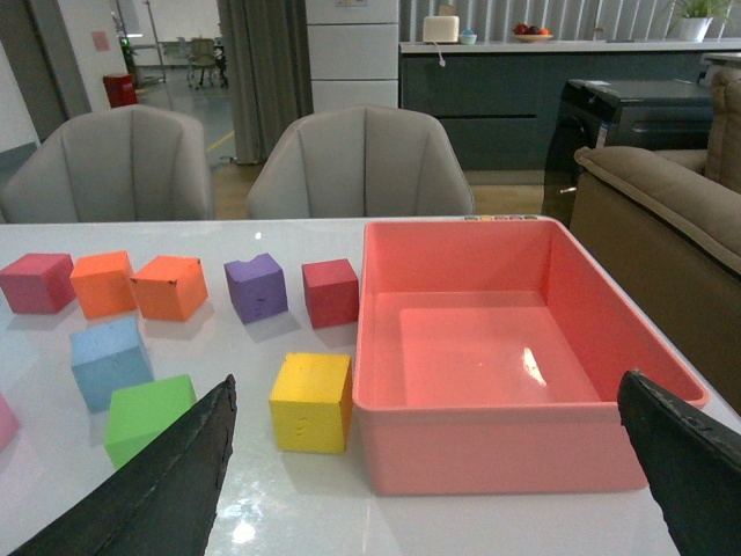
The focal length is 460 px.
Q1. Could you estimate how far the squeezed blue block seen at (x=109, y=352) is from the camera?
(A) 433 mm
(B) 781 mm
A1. (A)

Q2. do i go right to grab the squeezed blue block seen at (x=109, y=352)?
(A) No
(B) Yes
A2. (A)

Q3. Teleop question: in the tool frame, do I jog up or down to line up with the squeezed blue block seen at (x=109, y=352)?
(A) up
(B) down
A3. (B)

